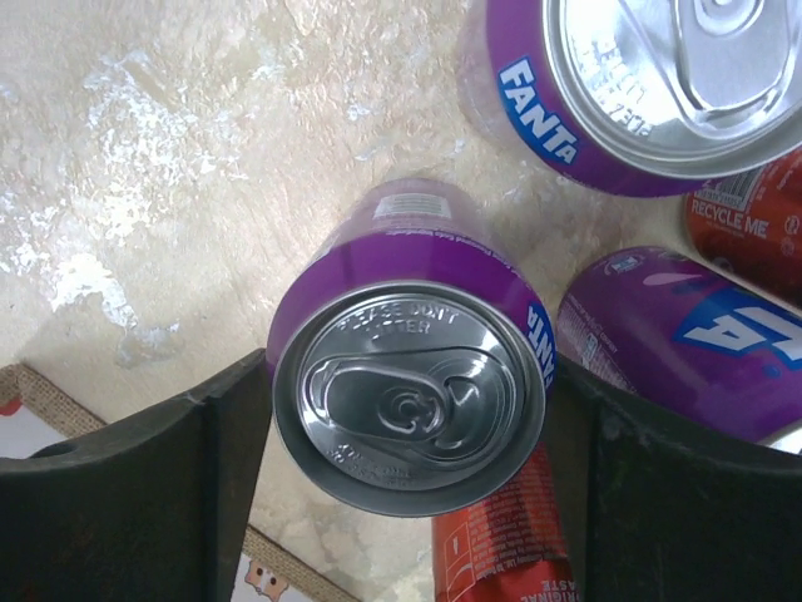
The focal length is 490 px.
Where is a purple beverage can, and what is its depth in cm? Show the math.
Location: (410, 344)
Edges: (285, 441), (523, 278)
Size in the image = sqrt((523 - 285)**2 + (441 - 278)**2) = 288 px
Actual size ~ 6.0 cm
Depth = focal length * actual size / size in the image = 490 * 6.0 / 288 = 10.2 cm
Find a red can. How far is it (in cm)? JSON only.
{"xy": [496, 548], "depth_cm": 13.9}
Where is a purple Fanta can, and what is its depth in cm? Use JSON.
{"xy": [639, 97], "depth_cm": 7.8}
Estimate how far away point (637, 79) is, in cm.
7.7
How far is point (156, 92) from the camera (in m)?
0.18
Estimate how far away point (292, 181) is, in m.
0.19
